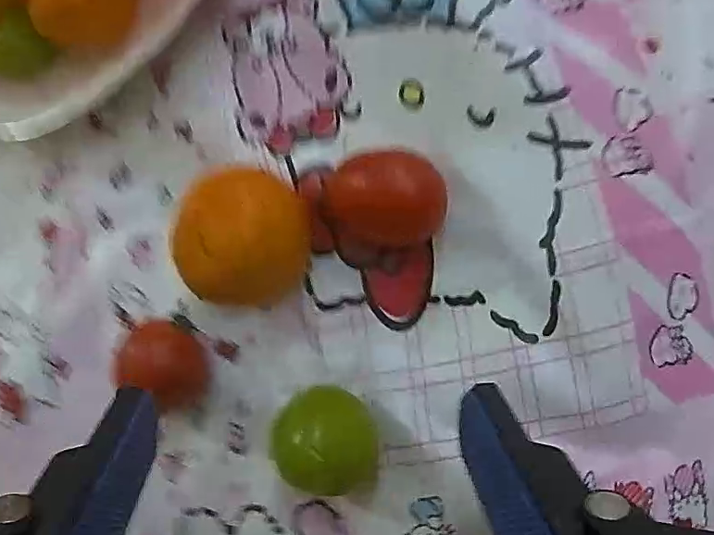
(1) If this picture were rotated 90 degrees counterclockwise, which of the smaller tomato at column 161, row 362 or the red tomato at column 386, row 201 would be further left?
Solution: The red tomato.
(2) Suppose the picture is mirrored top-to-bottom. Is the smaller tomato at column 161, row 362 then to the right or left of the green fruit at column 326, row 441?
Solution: Left.
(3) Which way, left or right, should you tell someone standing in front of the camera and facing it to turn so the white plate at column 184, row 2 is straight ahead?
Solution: Right.
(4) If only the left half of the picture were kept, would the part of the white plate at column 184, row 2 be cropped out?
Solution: No.
